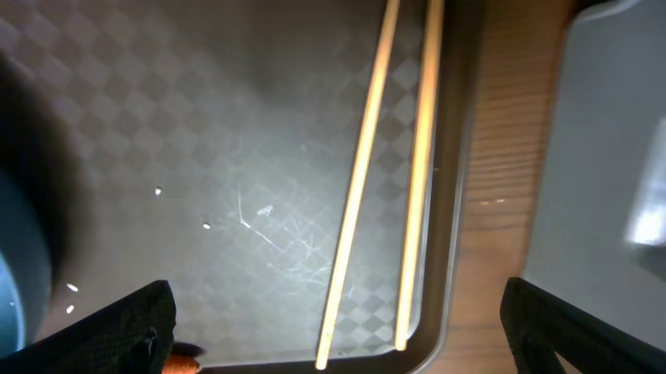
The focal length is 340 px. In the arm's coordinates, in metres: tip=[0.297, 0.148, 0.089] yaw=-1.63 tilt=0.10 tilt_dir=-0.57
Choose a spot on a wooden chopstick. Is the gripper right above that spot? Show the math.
Wooden chopstick: pixel (373, 103)
Going straight down, the gripper lands at: (321, 189)
Error right in the picture ≈ 0.026 m
Error up in the picture ≈ 0.048 m
Picture right, in the arm's axes = (cos(yaw), sin(yaw)) = (cos(-1.63), sin(-1.63)) = (-0.059, -0.998)
Picture up, in the arm's axes = (-sin(yaw), cos(yaw)) = (0.998, -0.059)
Move = error right * picture right + error up * picture up = 0.026 * (-0.059, -0.998) + 0.048 * (0.998, -0.059) = (0.046, -0.029) m
Goal = tip + move = (0.297, 0.148) + (0.046, -0.029) = (0.343, 0.119) m
Length of the move = sqrt(0.046^2 + (-0.029)^2) = 0.054 m
Lined up (within 0.02 m)? 0.054 >= 0.02, so no
